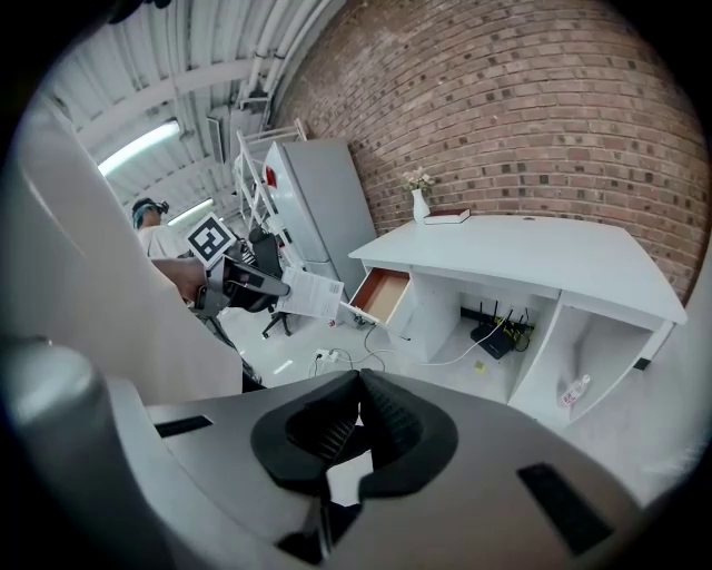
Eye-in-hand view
Prompt: need distance the box at (309, 296) to pixel (473, 156)
(A) 144 inches
(B) 42 inches
(C) 78 inches
Response: (B)

Prompt: What's the 3D distance pixel (389, 220) to pixel (424, 343)?
(A) 19 inches
(B) 40 inches
Response: (B)

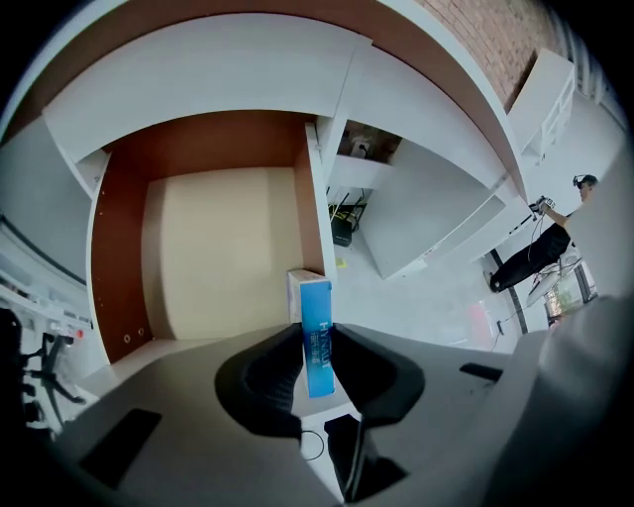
Prompt: need distance the open drawer at (218, 258) to the small blue box at (317, 307)
(A) 19 inches
(B) 7 inches
(C) 11 inches
Response: (B)

Prompt: What's the 3D distance pixel (267, 217) to pixel (381, 201)?
(A) 67 inches
(B) 6 inches
(C) 31 inches
(D) 14 inches
Response: (C)

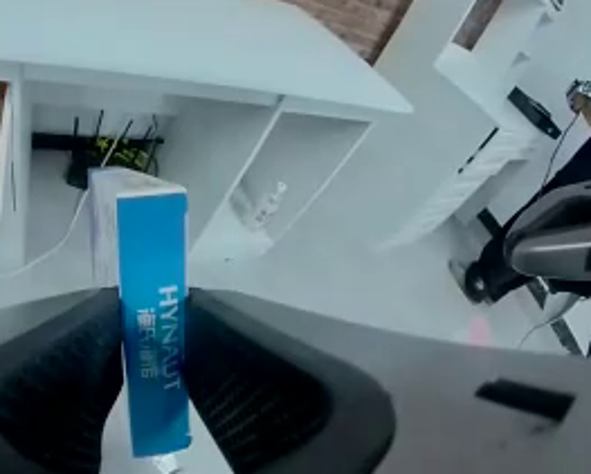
Prompt: need distance pixel (113, 124) to the box at (149, 308)
(A) 109 inches
(B) 50 inches
Response: (B)

Prompt: What's the 3D distance pixel (432, 43) to pixel (389, 250)?
(A) 102 inches
(B) 40 inches
(C) 64 inches
(D) 25 inches
Response: (B)

